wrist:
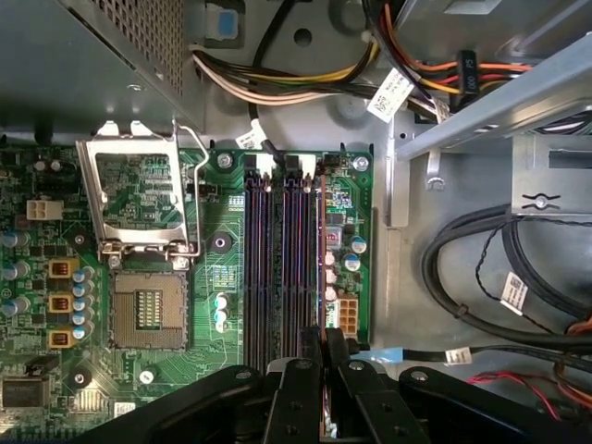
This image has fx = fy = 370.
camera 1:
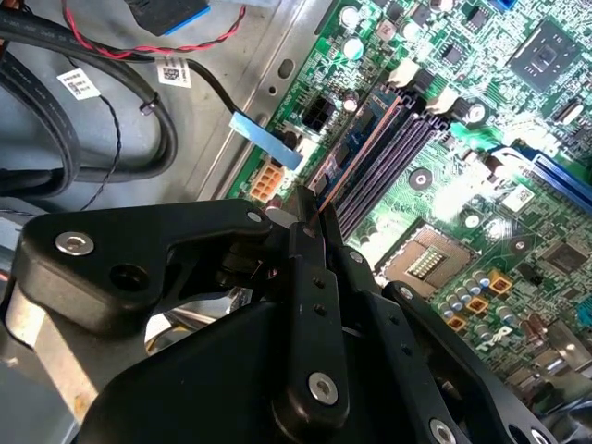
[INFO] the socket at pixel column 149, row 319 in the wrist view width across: 4.1 centimetres
